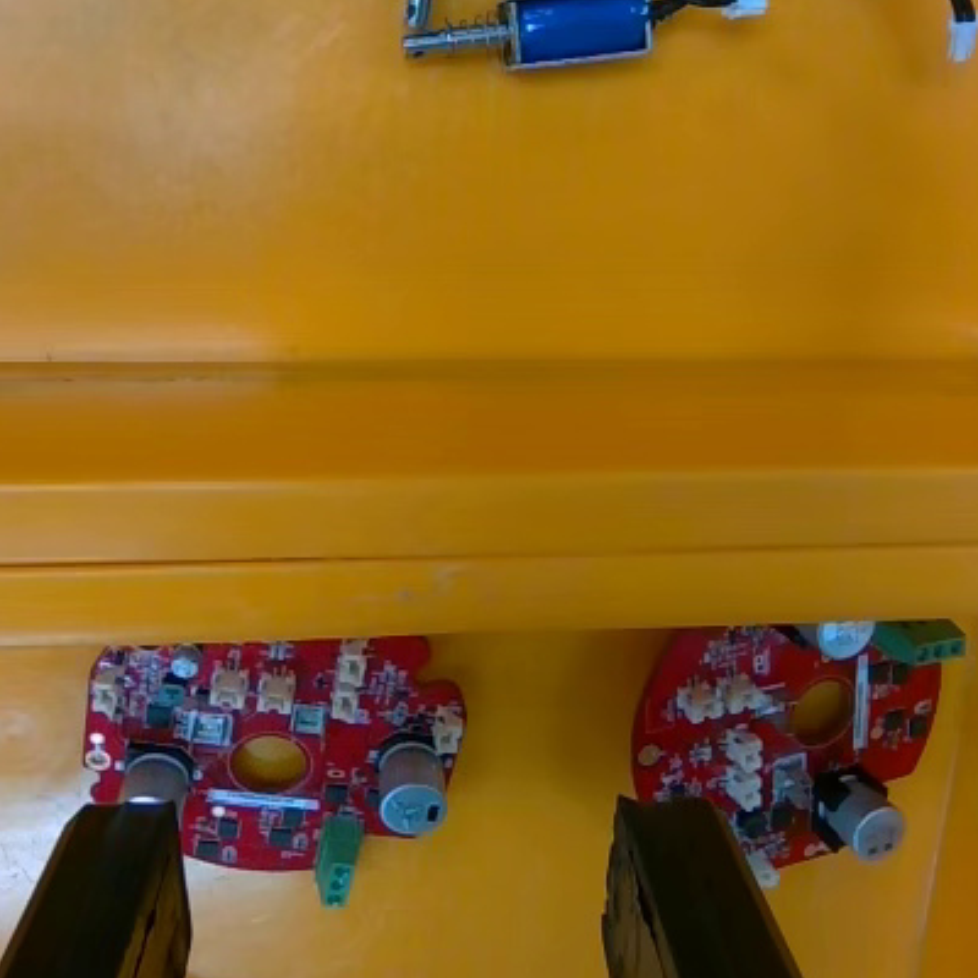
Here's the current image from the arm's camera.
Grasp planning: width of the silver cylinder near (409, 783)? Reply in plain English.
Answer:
1.5 cm, roughly.
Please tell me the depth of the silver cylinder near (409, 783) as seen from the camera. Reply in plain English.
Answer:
Approximately 22.5 cm.
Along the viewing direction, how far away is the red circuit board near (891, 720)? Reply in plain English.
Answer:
Roughly 25.5 cm.
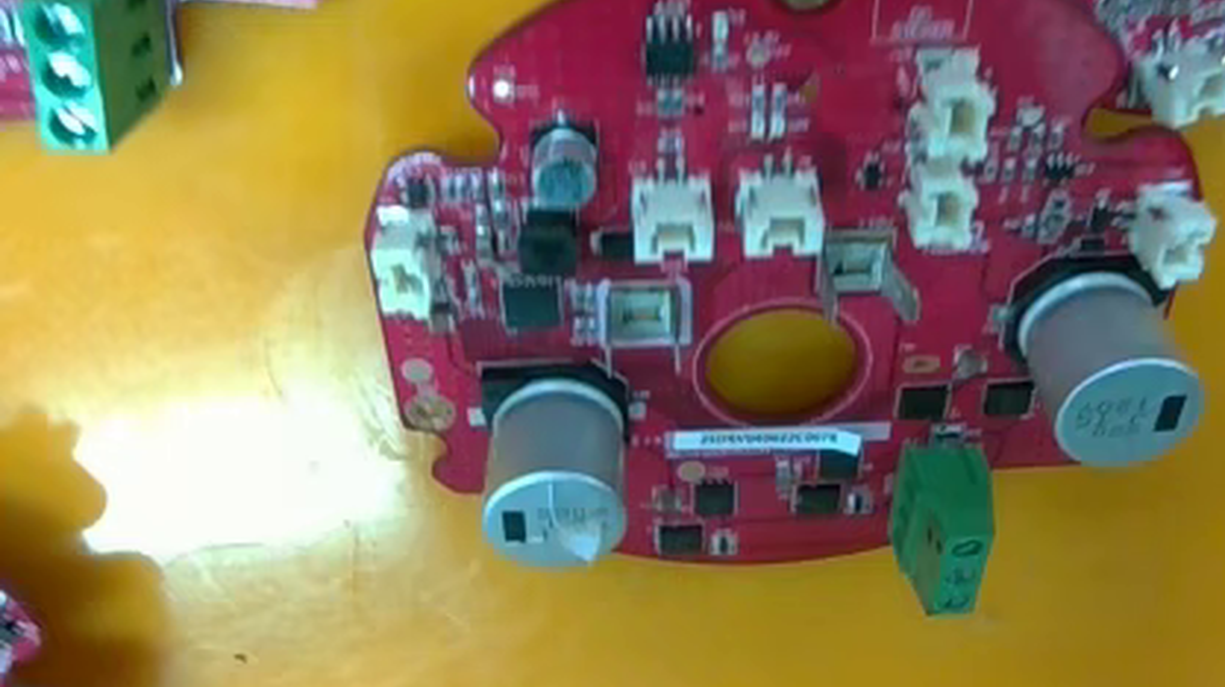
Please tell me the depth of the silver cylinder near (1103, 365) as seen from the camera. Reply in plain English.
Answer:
Approximately 12.1 cm.
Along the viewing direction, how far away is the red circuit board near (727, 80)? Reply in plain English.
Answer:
Roughly 11.7 cm.
